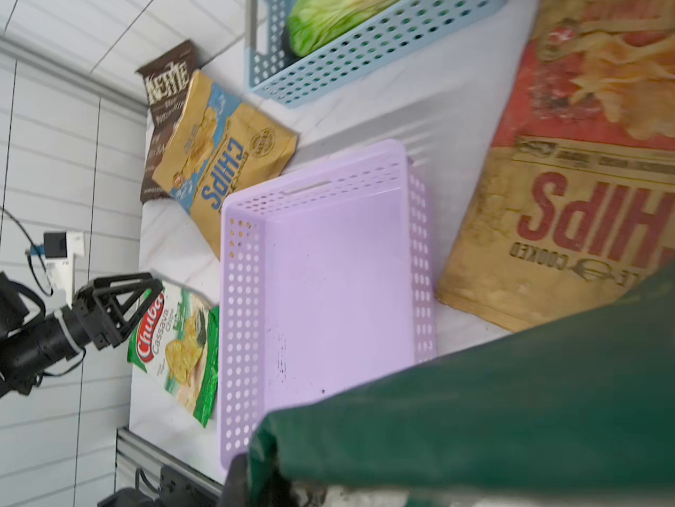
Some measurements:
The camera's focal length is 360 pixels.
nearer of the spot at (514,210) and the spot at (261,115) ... the spot at (514,210)
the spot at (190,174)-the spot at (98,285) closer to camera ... the spot at (98,285)
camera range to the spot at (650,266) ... 12.7 in
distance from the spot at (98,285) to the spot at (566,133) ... 19.4 in
